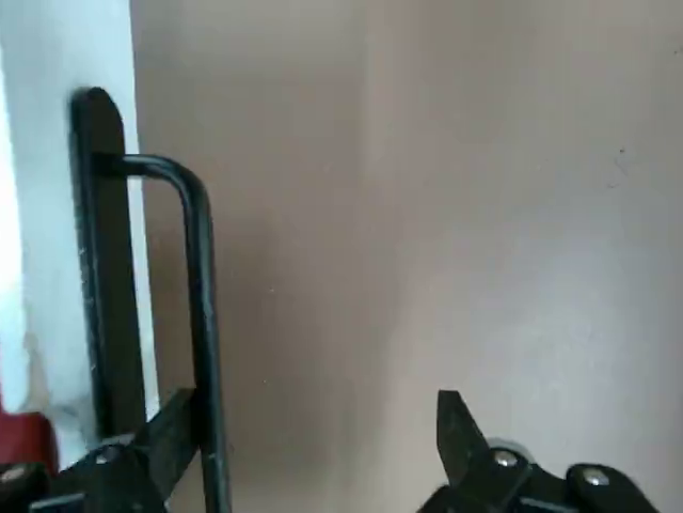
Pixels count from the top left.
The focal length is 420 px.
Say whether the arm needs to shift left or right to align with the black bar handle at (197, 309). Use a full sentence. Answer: To grasp the black bar handle at (197, 309), the jaws have to slide left.
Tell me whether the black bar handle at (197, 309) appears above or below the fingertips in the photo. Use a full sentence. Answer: The black bar handle at (197, 309) appears above the fingertips in the photo.
